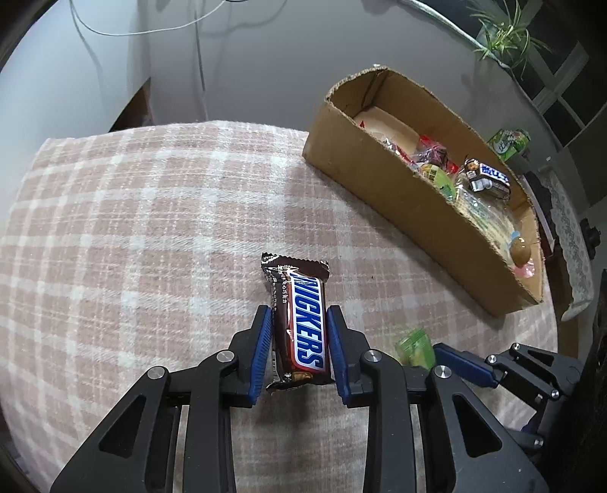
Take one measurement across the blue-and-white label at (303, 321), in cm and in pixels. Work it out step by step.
Real size ≈ 1.6 cm
Endpoints: (291, 322), (324, 320)
Size in pixels = sqrt((324 - 291)^2 + (322 - 320)^2) = 33 px
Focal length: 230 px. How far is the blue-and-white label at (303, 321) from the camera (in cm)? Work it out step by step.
Distance = focal length * real size / size in pixels = 230 * 1.6 / 33 = 11.2 cm
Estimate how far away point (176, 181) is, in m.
0.150
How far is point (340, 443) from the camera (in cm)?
11.2
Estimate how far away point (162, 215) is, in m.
0.139
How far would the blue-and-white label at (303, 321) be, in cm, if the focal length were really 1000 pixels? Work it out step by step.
Distance = focal length * real size / size in pixels = 1000 * 1.6 / 33 = 48.5 cm
